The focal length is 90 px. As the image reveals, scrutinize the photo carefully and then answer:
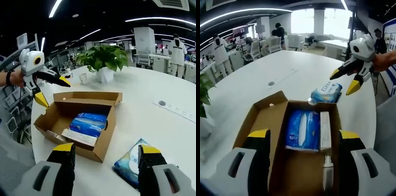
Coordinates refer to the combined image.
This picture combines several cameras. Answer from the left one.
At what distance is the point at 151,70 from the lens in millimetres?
795

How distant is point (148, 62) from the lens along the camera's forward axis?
251.9cm

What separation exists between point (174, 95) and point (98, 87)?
1.680 feet

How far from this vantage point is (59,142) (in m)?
0.227

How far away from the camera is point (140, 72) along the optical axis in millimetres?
779

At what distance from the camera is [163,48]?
3692 millimetres

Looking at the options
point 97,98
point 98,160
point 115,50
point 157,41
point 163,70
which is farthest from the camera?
point 157,41

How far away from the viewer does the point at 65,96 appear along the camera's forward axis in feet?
1.498

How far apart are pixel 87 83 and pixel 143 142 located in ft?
2.140

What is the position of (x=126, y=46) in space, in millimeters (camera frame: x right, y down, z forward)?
(1907, -3737, 5062)

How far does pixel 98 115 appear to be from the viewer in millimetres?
282

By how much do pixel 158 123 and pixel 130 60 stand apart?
503.5 centimetres

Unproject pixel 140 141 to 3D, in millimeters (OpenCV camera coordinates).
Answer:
(102, 105, 172)

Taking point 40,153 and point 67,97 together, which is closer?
point 40,153

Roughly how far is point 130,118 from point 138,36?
233.96 inches

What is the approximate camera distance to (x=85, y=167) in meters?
0.185

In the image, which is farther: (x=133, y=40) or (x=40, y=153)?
(x=133, y=40)

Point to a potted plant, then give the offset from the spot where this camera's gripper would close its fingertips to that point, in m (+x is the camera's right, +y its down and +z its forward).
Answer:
(102, 59), offset (0.001, -0.335, 0.430)
